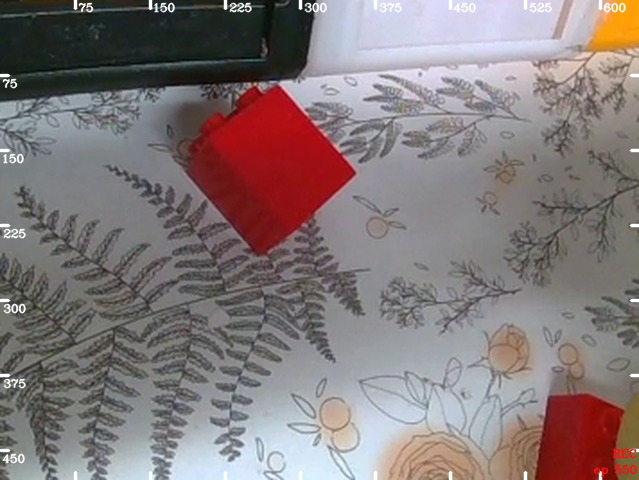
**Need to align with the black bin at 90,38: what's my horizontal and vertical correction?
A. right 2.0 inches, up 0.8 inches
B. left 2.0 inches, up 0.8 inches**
B

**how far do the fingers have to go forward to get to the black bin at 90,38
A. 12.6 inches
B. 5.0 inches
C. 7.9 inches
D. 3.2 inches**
B

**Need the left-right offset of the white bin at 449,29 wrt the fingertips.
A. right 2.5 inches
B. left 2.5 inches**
A

